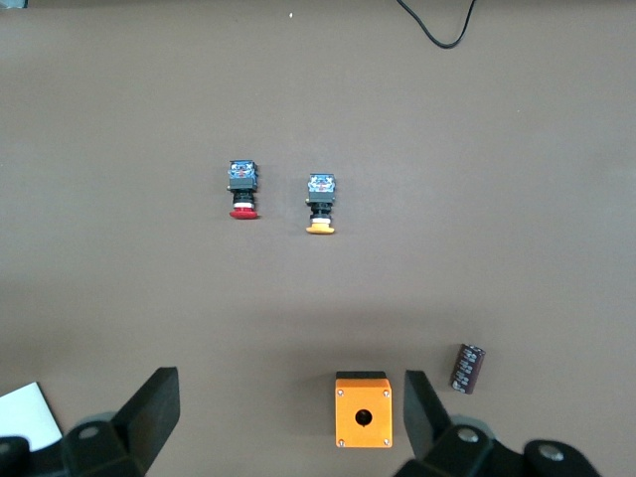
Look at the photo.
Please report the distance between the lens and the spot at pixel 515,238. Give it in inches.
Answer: 21.1 in or so.
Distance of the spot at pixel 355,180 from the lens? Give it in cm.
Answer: It's 54.8 cm away.
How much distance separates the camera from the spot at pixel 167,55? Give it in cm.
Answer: About 56.0 cm.
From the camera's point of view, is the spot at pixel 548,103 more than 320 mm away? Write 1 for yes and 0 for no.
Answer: 1
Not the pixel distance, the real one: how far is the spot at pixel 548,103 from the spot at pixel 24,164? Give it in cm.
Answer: roughly 76.9 cm
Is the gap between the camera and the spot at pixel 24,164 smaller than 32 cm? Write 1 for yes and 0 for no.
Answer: 0
